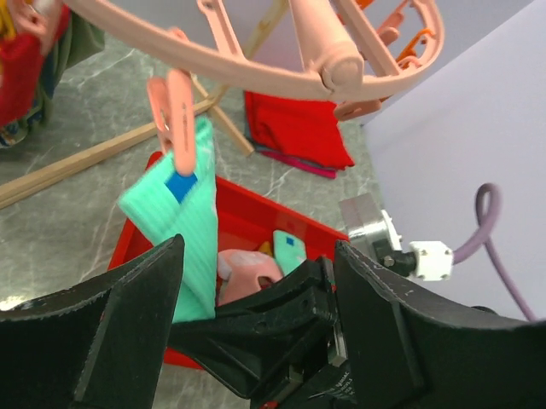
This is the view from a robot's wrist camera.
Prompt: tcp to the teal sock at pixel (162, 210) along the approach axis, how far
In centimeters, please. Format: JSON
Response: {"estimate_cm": 4.5}

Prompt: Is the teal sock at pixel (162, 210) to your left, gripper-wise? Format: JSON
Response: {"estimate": true}

